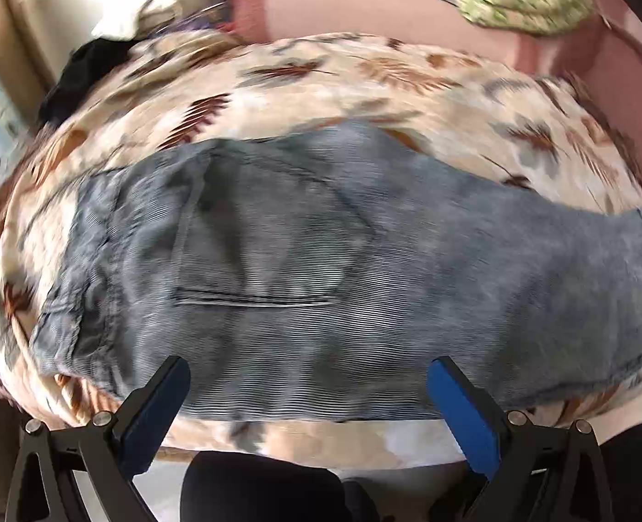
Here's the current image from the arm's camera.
Q1. What distance is there between point (464,104) and point (527,206)? In inches, please.
A1. Somewhere around 7.8 inches.

Q2. how far point (411,334) from point (526,281)
In inches, please.
A2. That's roughly 3.8 inches.

Q3. Could you estimate how far point (167,204) is from the camera? In inches, please.
A3. Point (167,204) sits about 6.0 inches away.

